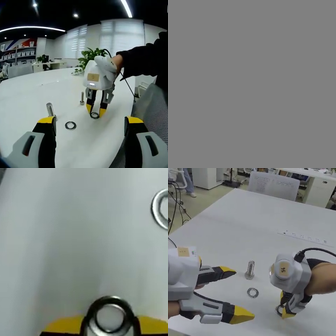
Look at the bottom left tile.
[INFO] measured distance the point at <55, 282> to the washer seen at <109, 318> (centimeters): 5
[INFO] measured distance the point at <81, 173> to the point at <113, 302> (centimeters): 11
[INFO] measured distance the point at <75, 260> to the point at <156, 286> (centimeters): 6
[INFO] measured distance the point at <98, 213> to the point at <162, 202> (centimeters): 5
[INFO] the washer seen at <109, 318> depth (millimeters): 123
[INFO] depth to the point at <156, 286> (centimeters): 12
